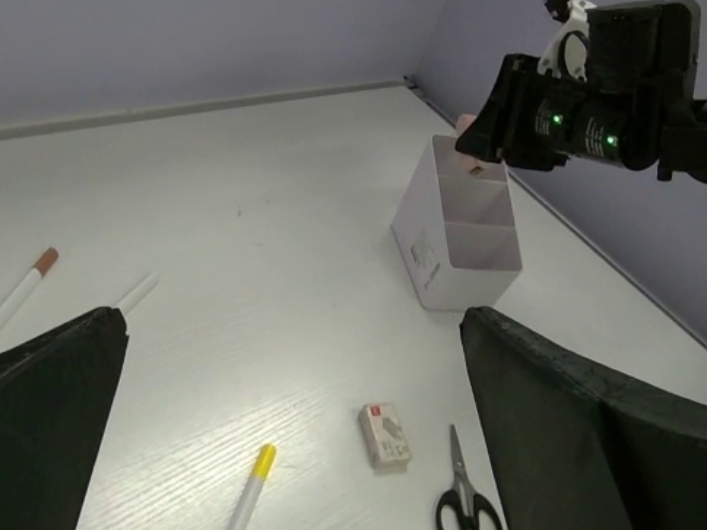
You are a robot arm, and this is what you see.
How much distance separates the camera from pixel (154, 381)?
The estimated depth of pixel (154, 381) from the camera is 47 centimeters.
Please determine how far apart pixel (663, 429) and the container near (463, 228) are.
The straight-line distance between pixel (663, 429) and the container near (463, 228) is 56 centimeters.
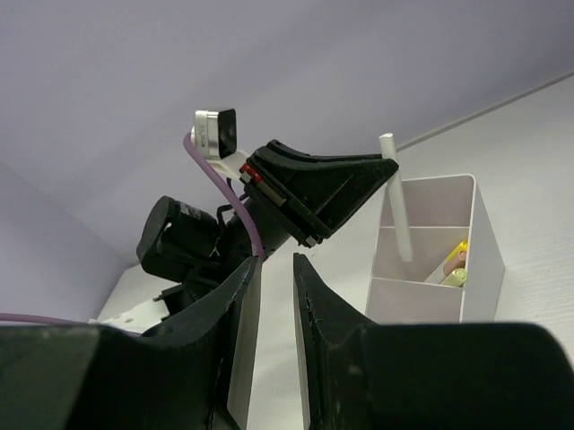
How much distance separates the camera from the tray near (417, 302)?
The estimated depth of the tray near (417, 302) from the camera is 35 centimeters.
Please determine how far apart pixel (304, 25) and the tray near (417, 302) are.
The straight-line distance between pixel (304, 25) and the tray near (417, 302) is 47 centimeters.
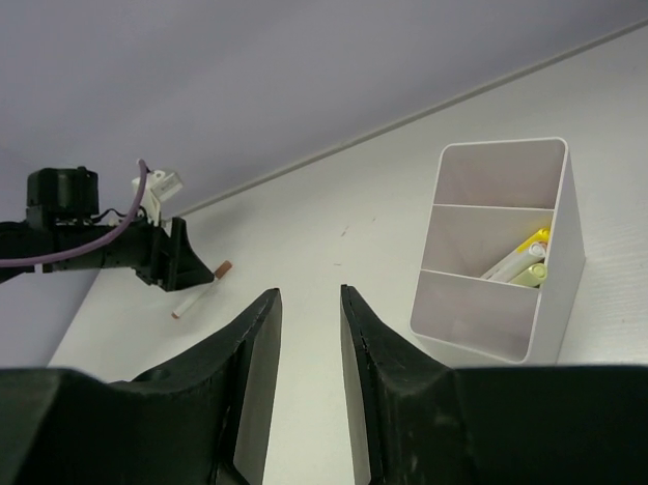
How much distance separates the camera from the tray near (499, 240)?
The estimated depth of the tray near (499, 240) from the camera is 32 centimeters.
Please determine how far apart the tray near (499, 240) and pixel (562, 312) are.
The straight-line distance between the tray near (499, 240) and pixel (562, 312) is 7 centimeters.
